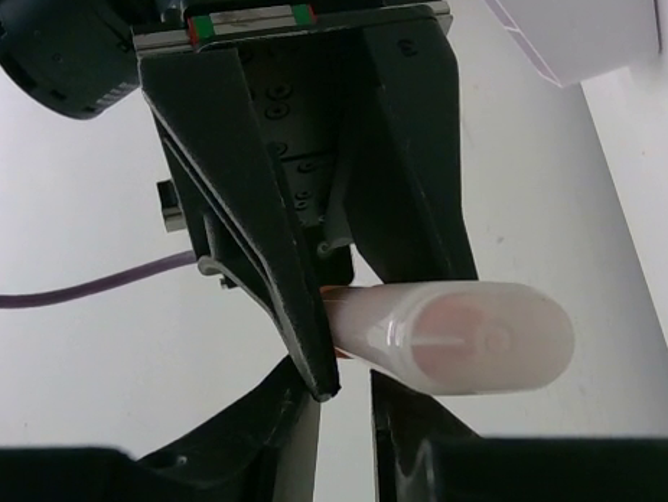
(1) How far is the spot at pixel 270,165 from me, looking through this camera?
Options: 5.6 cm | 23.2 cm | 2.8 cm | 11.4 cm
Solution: 11.4 cm
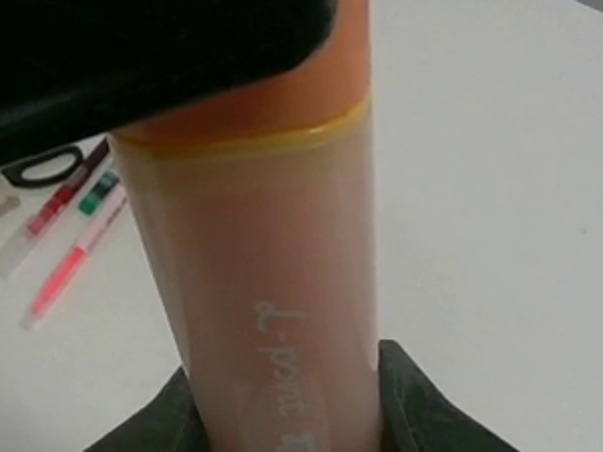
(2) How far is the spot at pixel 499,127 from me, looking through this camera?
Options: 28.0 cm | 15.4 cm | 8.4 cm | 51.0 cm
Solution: 51.0 cm
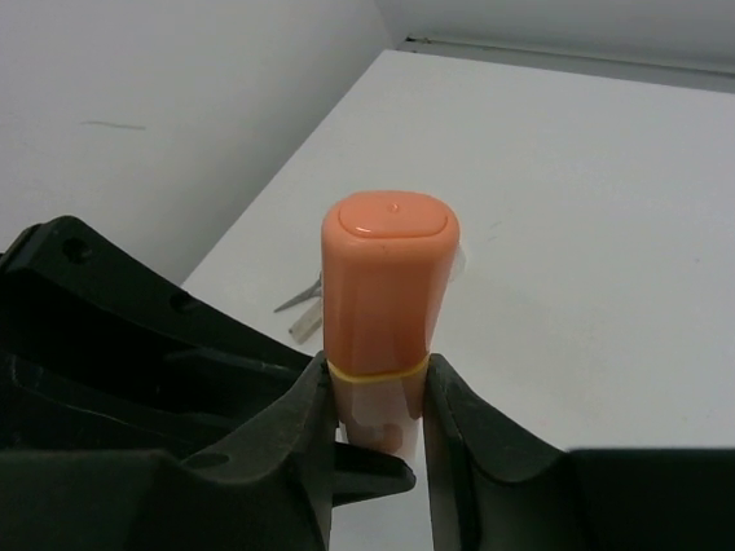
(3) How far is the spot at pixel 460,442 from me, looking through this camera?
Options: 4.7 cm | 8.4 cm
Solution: 8.4 cm
